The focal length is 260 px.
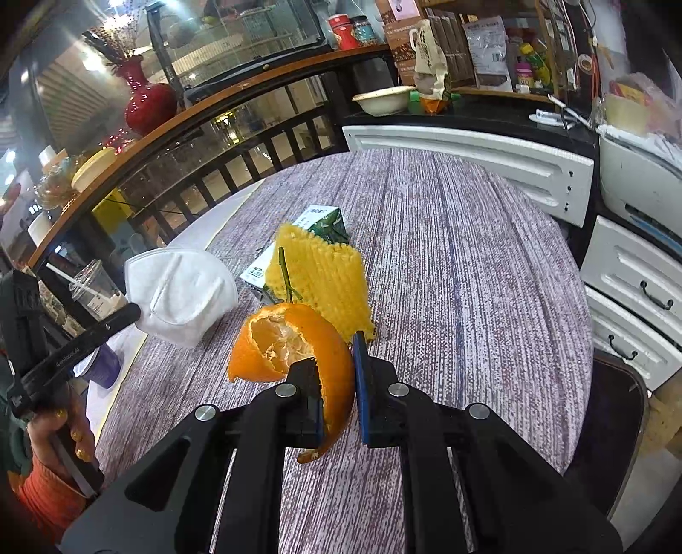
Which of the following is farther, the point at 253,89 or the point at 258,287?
the point at 253,89

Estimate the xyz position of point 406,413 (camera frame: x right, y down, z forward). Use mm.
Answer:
(19, 40, 67)

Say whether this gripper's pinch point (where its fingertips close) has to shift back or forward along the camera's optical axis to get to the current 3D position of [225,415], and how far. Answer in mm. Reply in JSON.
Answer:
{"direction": "back", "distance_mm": 59}

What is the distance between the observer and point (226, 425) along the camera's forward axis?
6.6cm

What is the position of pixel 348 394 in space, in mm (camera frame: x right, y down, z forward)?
(2, 44, 91)

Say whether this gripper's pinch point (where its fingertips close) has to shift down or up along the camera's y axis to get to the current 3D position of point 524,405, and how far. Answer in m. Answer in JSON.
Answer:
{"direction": "down", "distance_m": 0.047}

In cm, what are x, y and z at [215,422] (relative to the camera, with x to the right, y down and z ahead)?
(-3.7, 4.2, 6.0)

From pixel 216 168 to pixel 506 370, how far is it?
142.0cm

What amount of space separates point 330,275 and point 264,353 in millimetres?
62

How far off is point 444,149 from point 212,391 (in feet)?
2.14

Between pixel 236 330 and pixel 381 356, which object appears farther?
pixel 236 330

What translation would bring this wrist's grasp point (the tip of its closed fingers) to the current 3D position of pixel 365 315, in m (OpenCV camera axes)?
(0.014, -0.011, 0.040)

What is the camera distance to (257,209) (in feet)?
1.60

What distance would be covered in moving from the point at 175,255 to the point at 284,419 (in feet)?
0.70

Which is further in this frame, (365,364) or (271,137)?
(271,137)

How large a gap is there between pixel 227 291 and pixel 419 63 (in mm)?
690

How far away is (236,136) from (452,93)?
1.07m

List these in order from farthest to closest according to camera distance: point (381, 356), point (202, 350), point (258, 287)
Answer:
point (202, 350) > point (258, 287) > point (381, 356)

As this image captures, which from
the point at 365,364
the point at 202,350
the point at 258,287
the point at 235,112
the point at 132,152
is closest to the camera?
the point at 365,364

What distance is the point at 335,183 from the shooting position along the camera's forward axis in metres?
0.45

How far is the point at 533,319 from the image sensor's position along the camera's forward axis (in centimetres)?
16.2

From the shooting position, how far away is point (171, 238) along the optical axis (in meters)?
1.17

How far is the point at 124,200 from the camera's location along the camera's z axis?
97.0 cm

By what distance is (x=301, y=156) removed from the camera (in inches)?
54.82

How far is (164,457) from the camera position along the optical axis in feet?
0.14

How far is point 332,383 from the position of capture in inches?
3.41

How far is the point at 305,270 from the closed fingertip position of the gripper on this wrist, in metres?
0.06
